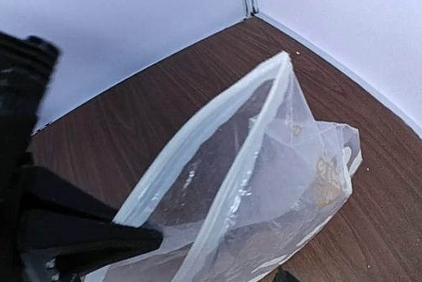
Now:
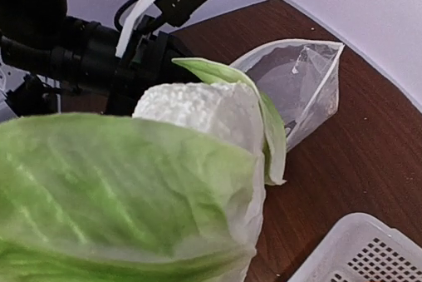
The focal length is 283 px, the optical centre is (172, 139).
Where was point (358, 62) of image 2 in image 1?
[356, 93]
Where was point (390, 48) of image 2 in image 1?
[391, 73]
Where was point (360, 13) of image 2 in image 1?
[353, 31]
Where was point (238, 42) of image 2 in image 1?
[212, 82]
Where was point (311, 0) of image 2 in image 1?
[293, 16]
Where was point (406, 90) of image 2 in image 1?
[413, 121]
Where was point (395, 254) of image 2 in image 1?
out of view
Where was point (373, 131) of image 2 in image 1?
[378, 186]
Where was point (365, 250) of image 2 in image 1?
out of view
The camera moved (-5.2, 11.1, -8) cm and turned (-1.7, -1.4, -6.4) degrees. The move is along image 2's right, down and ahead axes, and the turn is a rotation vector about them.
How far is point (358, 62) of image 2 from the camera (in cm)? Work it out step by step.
Same point in image 1: (356, 93)
Lens distortion: too large to triangulate
Depth by eye ≈ 52.7 cm
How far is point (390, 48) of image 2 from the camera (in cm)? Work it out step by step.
Same point in image 1: (391, 73)
Lens distortion: too large to triangulate
Depth by eye ≈ 46.2 cm
